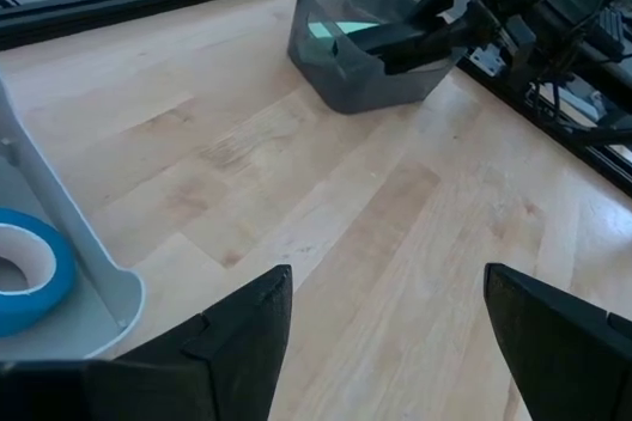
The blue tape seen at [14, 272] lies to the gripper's left.
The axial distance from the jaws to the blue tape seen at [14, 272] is 94 millimeters.
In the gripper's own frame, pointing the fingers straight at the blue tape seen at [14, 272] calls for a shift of 200 millimeters to the left and 51 millimeters down.
